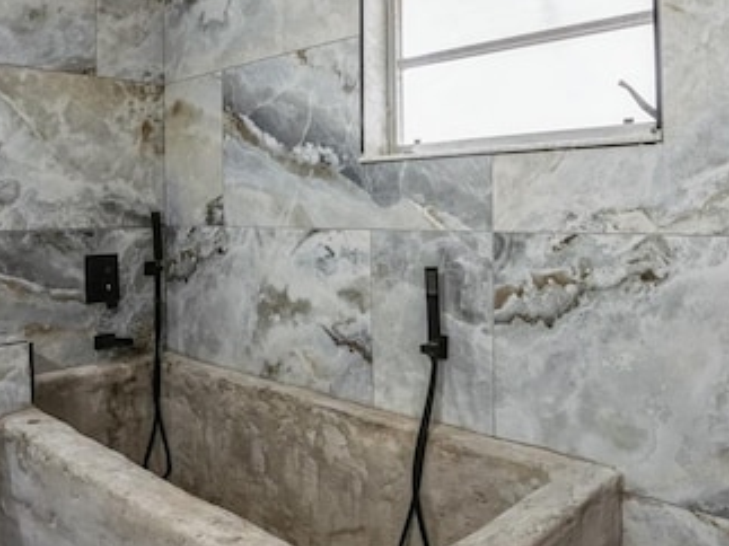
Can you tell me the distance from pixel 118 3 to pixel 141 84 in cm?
37

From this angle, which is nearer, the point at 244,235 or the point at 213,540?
the point at 213,540

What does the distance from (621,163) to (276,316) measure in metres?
1.42

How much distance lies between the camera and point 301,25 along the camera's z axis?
90.6 inches

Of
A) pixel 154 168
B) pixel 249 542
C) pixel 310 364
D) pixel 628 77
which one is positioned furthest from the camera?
pixel 154 168

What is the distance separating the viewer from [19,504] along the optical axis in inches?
79.8

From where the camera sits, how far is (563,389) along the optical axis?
172 centimetres

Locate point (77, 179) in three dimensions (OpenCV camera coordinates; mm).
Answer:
(-1226, -410, 2754)

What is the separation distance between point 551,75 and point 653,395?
0.91 m

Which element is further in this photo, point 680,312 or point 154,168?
point 154,168

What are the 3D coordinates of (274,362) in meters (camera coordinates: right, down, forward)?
(-0.34, 0.33, 2.53)

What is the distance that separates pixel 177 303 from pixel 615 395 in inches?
78.7

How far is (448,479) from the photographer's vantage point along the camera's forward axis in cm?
192

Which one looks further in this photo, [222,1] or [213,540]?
[222,1]

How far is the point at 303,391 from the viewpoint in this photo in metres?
2.39

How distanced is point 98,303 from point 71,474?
1.26m

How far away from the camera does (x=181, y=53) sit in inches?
112

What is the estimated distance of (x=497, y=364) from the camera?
1.85 m

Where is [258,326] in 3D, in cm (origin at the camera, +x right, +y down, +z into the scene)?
(-41, 20, 257)

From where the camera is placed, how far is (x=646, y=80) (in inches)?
63.3

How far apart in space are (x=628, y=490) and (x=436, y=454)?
1.78 ft

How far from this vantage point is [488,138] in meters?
1.93

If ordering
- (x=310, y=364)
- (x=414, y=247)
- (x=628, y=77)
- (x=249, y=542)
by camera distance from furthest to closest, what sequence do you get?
1. (x=310, y=364)
2. (x=414, y=247)
3. (x=628, y=77)
4. (x=249, y=542)
